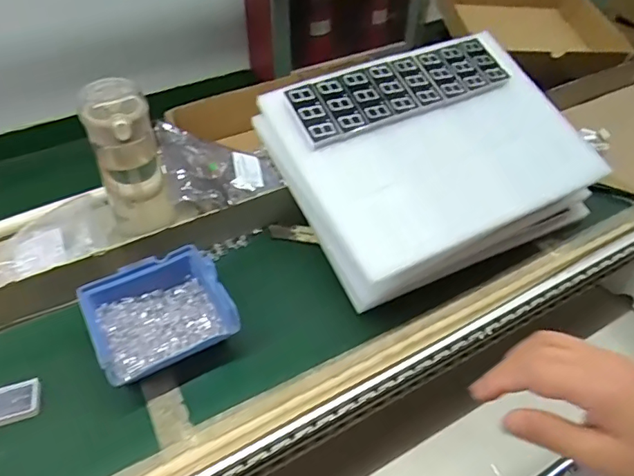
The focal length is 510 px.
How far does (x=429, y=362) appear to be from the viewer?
1.393ft

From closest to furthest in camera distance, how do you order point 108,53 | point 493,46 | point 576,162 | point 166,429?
1. point 166,429
2. point 576,162
3. point 493,46
4. point 108,53

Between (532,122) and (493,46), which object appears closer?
(532,122)

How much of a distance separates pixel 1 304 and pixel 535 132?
504mm

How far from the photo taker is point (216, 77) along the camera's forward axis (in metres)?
2.357

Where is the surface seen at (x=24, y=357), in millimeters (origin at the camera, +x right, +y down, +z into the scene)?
(-252, 103, 437)

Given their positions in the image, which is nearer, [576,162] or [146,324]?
[146,324]

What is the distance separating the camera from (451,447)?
0.474 meters

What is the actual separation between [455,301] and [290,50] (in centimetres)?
195.6

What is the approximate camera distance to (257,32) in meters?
2.163

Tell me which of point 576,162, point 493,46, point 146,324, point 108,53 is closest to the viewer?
point 146,324

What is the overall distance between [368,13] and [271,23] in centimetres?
72.7

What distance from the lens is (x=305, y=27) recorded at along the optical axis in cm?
228.3

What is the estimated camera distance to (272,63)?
86.41 inches

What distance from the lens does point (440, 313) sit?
432mm

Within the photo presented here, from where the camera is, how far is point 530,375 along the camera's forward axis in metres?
0.311

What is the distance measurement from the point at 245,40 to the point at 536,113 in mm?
1976

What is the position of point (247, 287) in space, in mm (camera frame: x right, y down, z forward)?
(-77, 54, 557)

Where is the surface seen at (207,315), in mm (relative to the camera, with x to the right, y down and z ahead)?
(-91, 64, 422)

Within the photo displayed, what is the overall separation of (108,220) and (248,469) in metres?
0.403

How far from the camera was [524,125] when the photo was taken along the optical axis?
49.0cm

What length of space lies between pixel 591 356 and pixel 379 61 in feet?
1.078

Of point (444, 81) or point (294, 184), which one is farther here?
point (444, 81)
